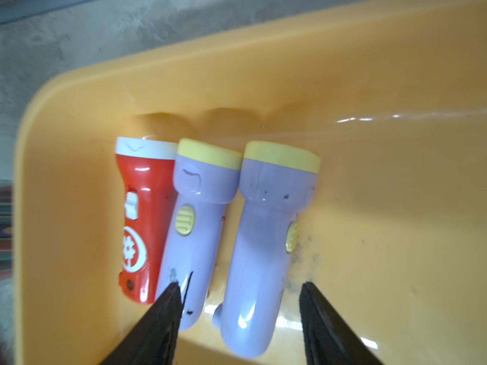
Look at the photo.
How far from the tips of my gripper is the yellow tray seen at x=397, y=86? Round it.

I'd put it at 13 centimetres.

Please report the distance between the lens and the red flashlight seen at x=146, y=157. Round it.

Depth: 13 centimetres.

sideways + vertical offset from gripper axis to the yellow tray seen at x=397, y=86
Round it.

You'd move 8 centimetres right and 8 centimetres up.

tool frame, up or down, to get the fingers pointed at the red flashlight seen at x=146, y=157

Move the gripper up.

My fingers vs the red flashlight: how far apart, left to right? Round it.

Approximately 6 centimetres left.

